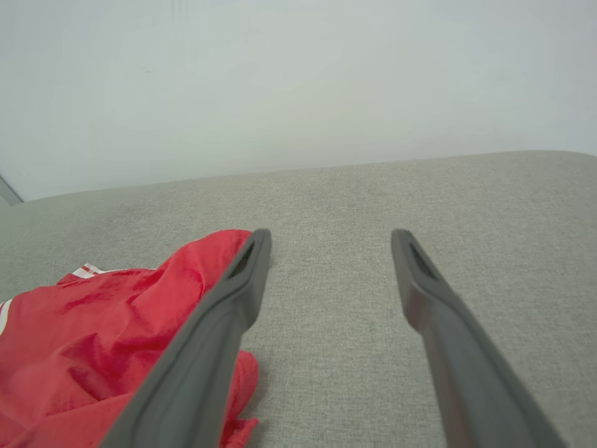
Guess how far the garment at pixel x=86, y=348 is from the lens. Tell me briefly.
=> Roughly 0.224 m from the viewpoint.
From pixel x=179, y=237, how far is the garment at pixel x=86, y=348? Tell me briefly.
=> Straight line: 0.175 m.
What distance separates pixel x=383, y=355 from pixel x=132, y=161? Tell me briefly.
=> 0.712 m or so.
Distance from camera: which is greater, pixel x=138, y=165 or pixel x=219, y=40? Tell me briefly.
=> Pixel x=138, y=165 is the more distant one.
